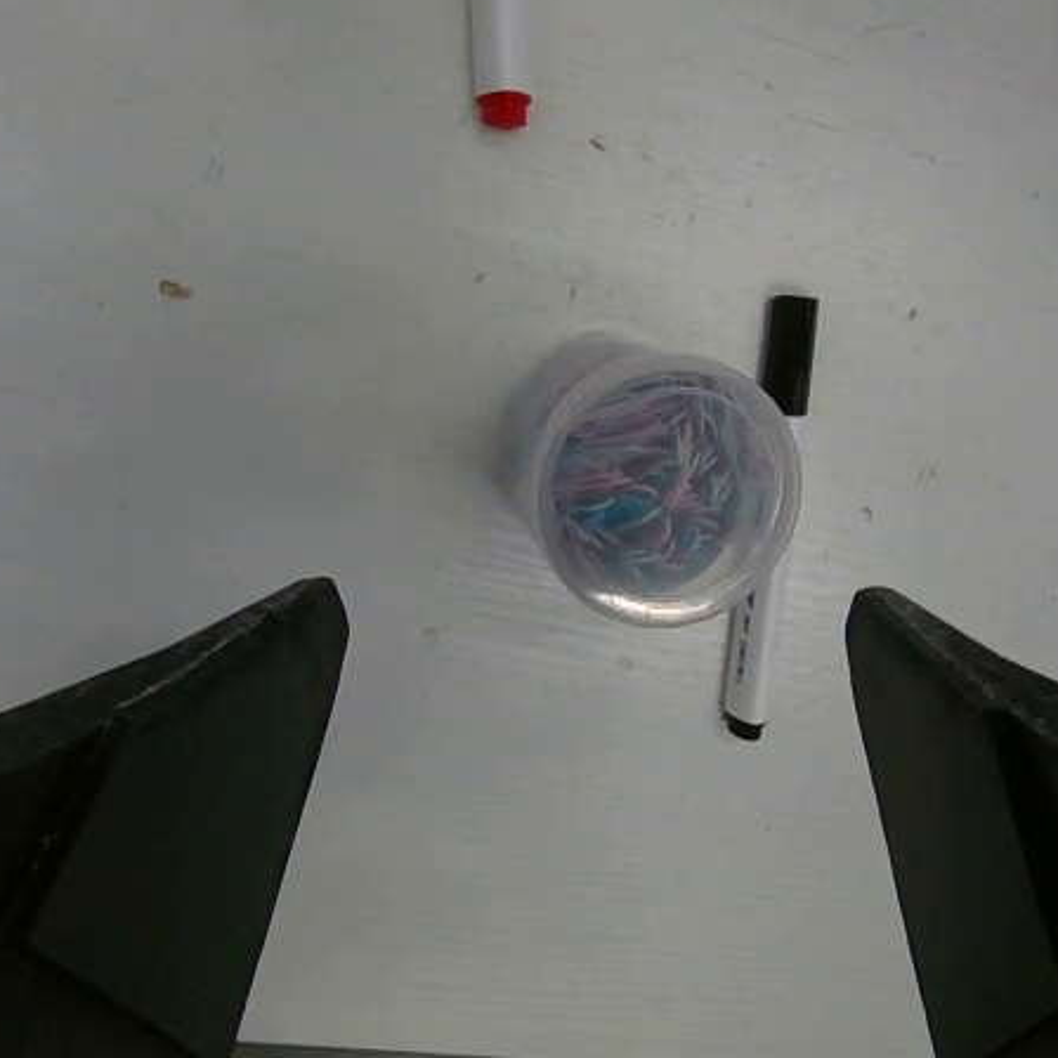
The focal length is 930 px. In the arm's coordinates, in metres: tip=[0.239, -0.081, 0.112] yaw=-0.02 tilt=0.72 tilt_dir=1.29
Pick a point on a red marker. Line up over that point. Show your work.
Red marker: pixel (492, 20)
Where the gripper would land: (548, 532)
Error right in the picture ≈ -0.006 m
Error up in the picture ≈ 0.112 m
Picture right, in the arm's axes = (cos(yaw), sin(yaw)) = (cos(-0.02), sin(-0.02)) = (1.000, -0.020)
Picture up, in the arm's axes = (-sin(yaw), cos(yaw)) = (0.020, 1.000)
Move = error right × picture right + error up × picture up = -0.006 × (1.000, -0.020) + 0.112 × (0.020, 1.000) = (-0.004, 0.112) m
Target = tip + move = (0.239, -0.081) + (-0.004, 0.112) = (0.235, 0.031) m
Length of the move = √((-0.004)² + 0.112²) = 0.112 m
Lined up to begin with (within 0.02 m)? 0.112 ≥ 0.02, so no
